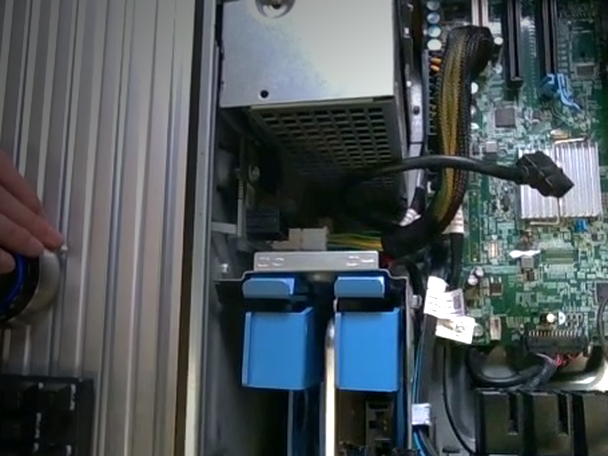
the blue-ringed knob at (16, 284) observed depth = 35.9 cm.
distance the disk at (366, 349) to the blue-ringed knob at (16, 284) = 28.2 cm.
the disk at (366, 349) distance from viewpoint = 17.3 cm.
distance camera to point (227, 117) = 20.0 cm.
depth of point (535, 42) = 32.1 cm.
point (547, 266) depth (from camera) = 29.4 cm.
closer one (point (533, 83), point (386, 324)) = Point (386, 324).
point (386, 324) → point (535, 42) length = 23.6 cm.
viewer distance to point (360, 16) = 18.9 cm.
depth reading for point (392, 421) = 17.1 cm.
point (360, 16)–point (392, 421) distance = 14.1 cm.
